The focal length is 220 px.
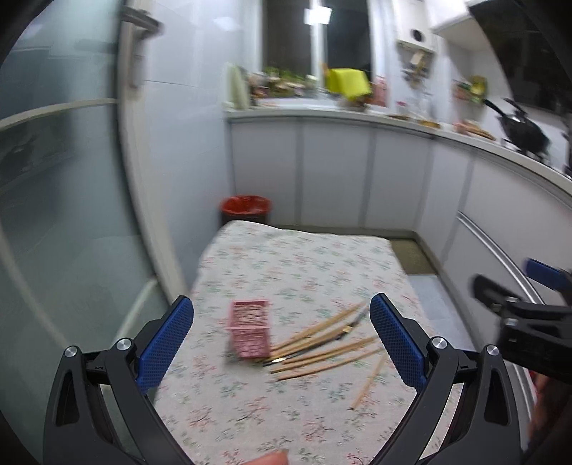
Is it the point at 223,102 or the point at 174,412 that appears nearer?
the point at 174,412

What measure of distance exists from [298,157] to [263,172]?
0.701ft

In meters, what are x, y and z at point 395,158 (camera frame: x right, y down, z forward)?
(0.646, -0.446, 1.080)

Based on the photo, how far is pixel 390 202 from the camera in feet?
4.009

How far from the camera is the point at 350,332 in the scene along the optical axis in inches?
17.64

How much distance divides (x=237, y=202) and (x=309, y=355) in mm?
943

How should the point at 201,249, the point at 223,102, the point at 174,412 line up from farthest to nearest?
1. the point at 223,102
2. the point at 201,249
3. the point at 174,412

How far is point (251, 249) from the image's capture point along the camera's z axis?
71.8 cm

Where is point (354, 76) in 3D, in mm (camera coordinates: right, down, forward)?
(466, -1029, 1089)

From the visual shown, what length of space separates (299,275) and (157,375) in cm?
56.4

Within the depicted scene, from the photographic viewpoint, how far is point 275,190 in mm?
1255

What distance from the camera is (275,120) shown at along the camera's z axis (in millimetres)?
1049

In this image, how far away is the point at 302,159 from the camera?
1.149 metres

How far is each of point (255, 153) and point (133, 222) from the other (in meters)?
0.925

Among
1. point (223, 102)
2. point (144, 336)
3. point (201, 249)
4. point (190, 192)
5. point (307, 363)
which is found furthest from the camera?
point (223, 102)

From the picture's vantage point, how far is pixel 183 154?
27.57 inches

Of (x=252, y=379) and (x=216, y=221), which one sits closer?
(x=252, y=379)

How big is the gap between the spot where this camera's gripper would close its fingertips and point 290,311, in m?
0.406

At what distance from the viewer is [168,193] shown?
2.082ft

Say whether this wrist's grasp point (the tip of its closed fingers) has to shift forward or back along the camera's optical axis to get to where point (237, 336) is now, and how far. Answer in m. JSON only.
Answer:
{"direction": "forward", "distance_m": 0.233}

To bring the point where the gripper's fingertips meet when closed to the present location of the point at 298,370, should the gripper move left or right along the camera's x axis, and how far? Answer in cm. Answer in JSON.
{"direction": "right", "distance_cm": 3.3}

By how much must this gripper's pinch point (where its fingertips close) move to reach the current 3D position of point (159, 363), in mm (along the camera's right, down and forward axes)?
(-52, 19, -59)

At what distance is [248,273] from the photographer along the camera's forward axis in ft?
2.039

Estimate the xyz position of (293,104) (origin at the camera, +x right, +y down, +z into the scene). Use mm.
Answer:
(89, -996, 1458)

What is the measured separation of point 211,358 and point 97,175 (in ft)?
1.321

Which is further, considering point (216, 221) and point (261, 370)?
point (216, 221)

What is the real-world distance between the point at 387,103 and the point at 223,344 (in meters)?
1.850
